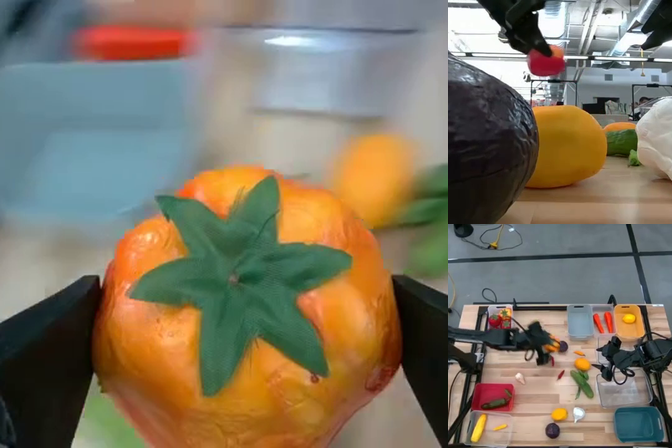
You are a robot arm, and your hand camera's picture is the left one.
Operator: Please report the left/right offset of the tomato at x=244, y=299 from the gripper. Give it in centimetres.
Robot: 0.3 centimeters left
